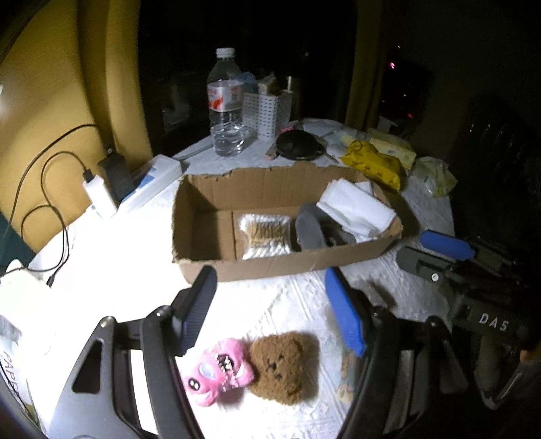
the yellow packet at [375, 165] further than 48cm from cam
No.
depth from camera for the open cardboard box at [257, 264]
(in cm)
19.2cm.
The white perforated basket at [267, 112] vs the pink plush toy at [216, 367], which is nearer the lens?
The pink plush toy.
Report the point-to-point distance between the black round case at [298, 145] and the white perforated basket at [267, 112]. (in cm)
11.7cm.
